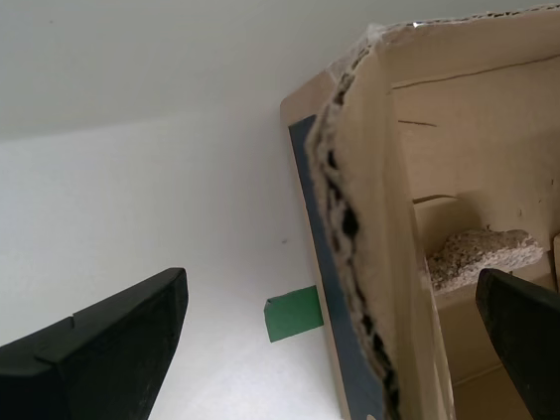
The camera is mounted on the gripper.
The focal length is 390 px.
Measured from the camera, the farther of point <308, 402> and point <516, 342> is point <308, 402>.
Measured from the camera, the farther of point <512, 102> and point <223, 104> is point <512, 102>.
The depth of point <221, 132> is 8.1 in.
From the viewpoint of this photo, point <185, 242> is 8.1 in away.
Along the camera's viewing axis, point <91, 8> is 7.3 in out.
Taking depth into account, point <223, 104> and point <512, 102> are 7.0 in apart.
The actual distance between point <221, 132> and point <308, 402> is close to 6.4 in.
